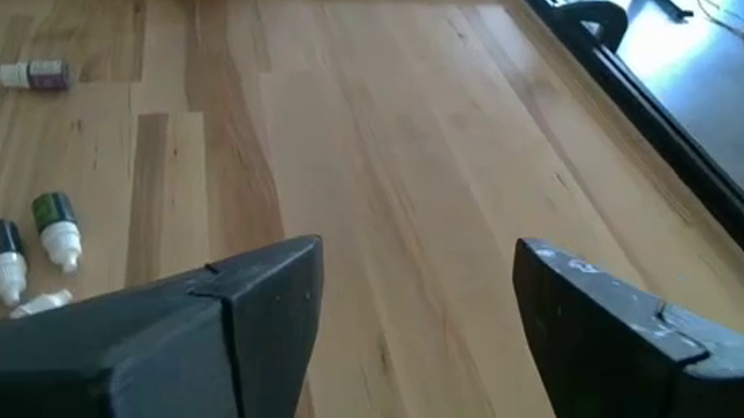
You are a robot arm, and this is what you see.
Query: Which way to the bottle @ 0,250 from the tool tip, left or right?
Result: left
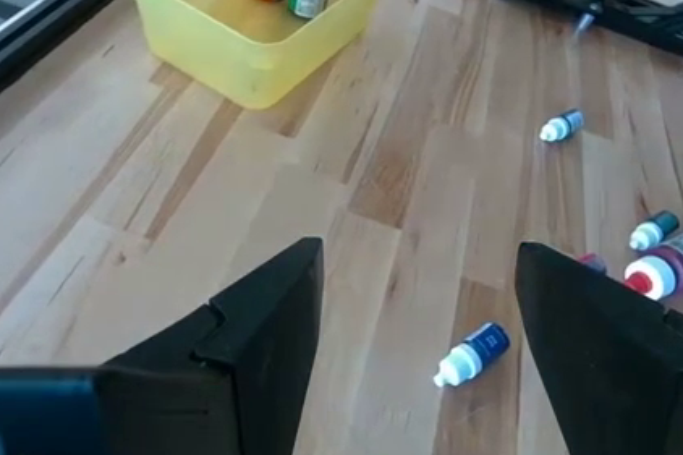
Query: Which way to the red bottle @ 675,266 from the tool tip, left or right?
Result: right
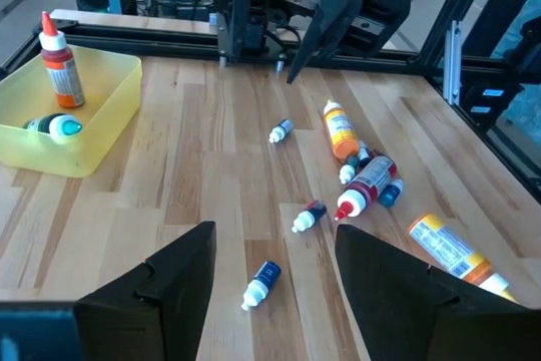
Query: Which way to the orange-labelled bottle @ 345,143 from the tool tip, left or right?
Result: right
